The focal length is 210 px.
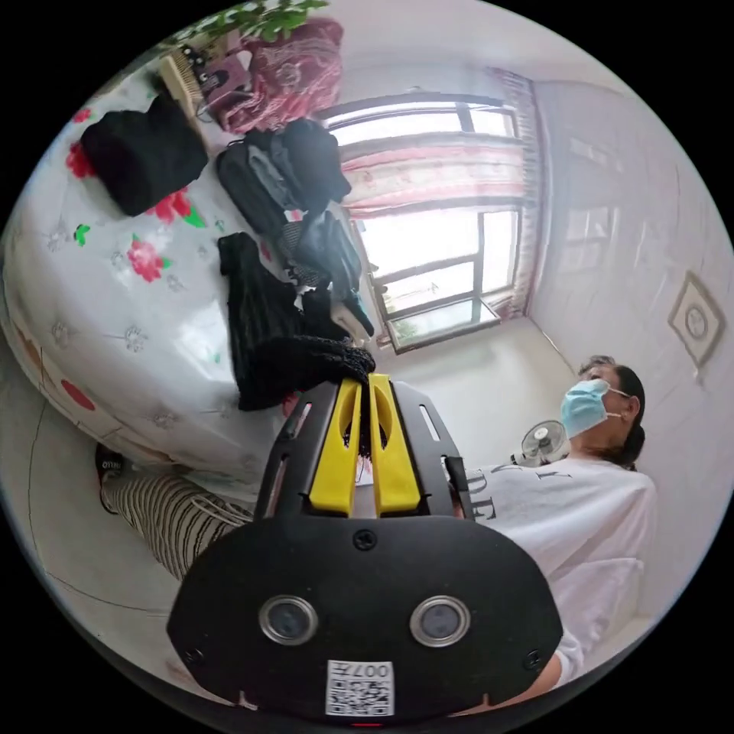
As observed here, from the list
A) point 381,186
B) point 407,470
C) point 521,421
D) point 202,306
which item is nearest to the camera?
point 407,470

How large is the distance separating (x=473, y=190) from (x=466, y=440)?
2716 millimetres

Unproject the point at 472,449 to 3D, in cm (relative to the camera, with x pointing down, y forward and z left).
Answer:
(87.1, 221.0, -116.6)

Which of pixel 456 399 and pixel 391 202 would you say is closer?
pixel 391 202

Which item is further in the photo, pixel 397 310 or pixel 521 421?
pixel 397 310

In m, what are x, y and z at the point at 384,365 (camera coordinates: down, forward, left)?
(-0.106, 3.195, -0.208)

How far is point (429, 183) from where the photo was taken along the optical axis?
1523 millimetres

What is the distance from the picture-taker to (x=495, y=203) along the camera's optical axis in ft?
5.404

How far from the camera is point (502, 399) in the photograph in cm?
240.7

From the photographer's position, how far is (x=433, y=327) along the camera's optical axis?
10.122ft

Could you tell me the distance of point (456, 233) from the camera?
2.263 metres

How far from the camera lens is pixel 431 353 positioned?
3091 millimetres

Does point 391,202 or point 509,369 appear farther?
point 509,369

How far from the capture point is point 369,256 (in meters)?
2.491

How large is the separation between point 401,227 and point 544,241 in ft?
6.219

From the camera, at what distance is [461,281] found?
2.852 metres

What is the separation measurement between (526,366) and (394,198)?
104.07 inches

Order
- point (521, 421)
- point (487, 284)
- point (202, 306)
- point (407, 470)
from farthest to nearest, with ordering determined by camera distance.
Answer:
point (487, 284)
point (521, 421)
point (202, 306)
point (407, 470)

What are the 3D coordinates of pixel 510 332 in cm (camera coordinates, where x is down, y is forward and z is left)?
(-63.4, 290.6, -218.6)

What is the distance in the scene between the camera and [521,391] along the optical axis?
2363 mm

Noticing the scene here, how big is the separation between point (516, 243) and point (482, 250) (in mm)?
546

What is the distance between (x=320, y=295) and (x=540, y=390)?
2830 mm

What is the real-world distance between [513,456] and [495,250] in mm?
2696
